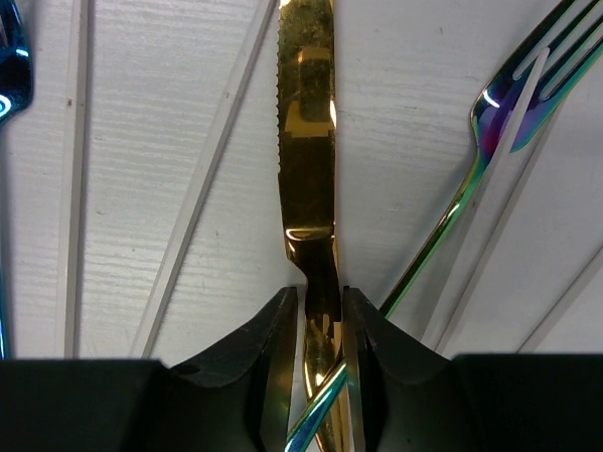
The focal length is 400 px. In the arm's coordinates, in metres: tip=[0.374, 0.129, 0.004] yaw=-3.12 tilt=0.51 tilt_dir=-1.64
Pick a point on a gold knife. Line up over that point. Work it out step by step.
Gold knife: pixel (307, 131)
Going straight down, the gripper lands at: (318, 295)
Gap right in the picture ≈ -0.003 m
Gap up in the picture ≈ 0.059 m
Picture right, in the arm's axes = (cos(yaw), sin(yaw)) = (cos(-3.12), sin(-3.12)) = (-1.000, -0.022)
Picture up, in the arm's axes = (-sin(yaw), cos(yaw)) = (0.022, -1.000)
Move = gap right × picture right + gap up × picture up = -0.003 × (-1.000, -0.022) + 0.059 × (0.022, -1.000) = (0.004, -0.059) m
New position = tip + move = (0.374, 0.129) + (0.004, -0.059) = (0.378, 0.070) m
Distance to move = √(0.004² + (-0.059)²) = 0.059 m
Lined up before the move (within 0.02 m)? 0.059 ≥ 0.02, so no
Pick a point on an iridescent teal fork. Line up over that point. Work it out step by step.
Iridescent teal fork: pixel (503, 111)
Going straight down, the gripper lands at: (318, 295)
Gap right in the picture ≈ 0.060 m
Gap up in the picture ≈ 0.065 m
Picture right, in the arm's axes = (cos(yaw), sin(yaw)) = (cos(-3.12), sin(-3.12)) = (-1.000, -0.022)
Picture up, in the arm's axes = (-sin(yaw), cos(yaw)) = (0.022, -1.000)
Move = gap right × picture right + gap up × picture up = 0.060 × (-1.000, -0.022) + 0.065 × (0.022, -1.000) = (-0.059, -0.066) m
New position = tip + move = (0.374, 0.129) + (-0.059, -0.066) = (0.315, 0.063) m
Distance to move = √((-0.059)² + (-0.066)²) = 0.089 m
Lined up before the move (within 0.02 m)? 0.089 ≥ 0.02, so no
